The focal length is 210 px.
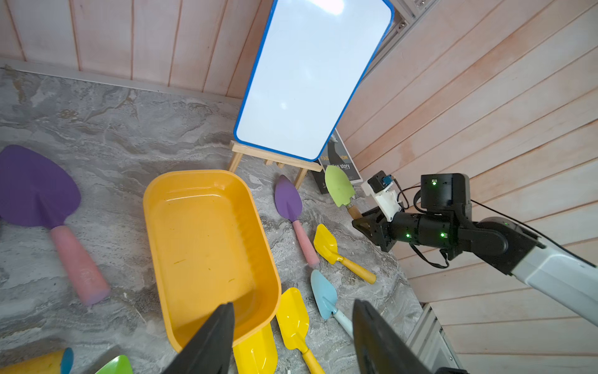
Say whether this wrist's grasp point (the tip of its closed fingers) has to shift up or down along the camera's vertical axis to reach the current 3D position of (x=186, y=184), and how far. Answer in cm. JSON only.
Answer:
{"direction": "up", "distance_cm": 6.1}

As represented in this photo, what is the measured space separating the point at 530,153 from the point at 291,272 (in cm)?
61.8

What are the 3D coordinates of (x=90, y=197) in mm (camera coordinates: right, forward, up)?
(-291, 300, -8)

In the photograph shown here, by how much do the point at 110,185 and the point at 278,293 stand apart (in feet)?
0.989

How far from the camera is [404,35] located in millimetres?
636

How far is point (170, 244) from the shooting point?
329mm

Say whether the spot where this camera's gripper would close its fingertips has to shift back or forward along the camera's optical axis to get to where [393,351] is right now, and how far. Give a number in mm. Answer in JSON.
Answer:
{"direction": "back", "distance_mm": 32}

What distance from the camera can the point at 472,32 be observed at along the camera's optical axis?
536 mm

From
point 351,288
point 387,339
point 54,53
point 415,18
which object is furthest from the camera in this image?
point 415,18

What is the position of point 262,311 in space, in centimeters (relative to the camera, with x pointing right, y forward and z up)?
(-4.8, 33.0, -17.7)

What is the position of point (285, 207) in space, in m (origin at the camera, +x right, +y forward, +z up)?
(-0.019, 0.498, -0.036)

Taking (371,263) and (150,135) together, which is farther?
(371,263)

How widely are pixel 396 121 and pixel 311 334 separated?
0.632 m

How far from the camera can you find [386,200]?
1.412ft

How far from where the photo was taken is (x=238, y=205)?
399 millimetres

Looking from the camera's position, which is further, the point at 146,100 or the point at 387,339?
the point at 146,100

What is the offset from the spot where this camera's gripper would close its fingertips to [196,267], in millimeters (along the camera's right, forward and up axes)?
(-156, 239, -63)

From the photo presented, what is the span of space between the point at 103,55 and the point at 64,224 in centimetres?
29.3

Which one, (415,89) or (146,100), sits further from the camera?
(415,89)

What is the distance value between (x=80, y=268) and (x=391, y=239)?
1.610ft

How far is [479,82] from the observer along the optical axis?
0.540 metres

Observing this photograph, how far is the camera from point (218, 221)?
0.387 meters

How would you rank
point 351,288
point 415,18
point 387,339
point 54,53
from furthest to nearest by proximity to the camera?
point 415,18
point 351,288
point 54,53
point 387,339

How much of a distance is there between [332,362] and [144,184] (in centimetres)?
45.7

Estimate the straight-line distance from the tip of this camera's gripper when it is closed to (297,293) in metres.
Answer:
0.325

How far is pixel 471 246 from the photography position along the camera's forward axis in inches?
12.68

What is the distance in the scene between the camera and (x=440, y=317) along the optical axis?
661 millimetres
